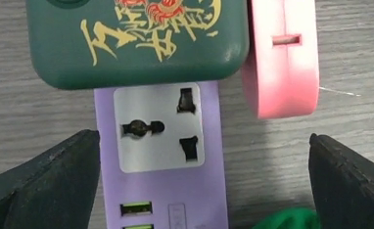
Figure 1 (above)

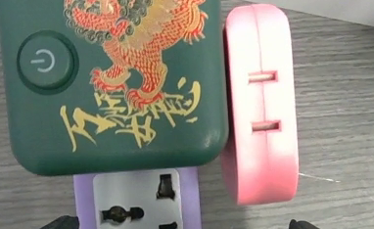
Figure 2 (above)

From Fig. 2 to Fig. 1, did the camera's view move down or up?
down
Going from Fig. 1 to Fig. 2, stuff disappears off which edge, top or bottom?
bottom
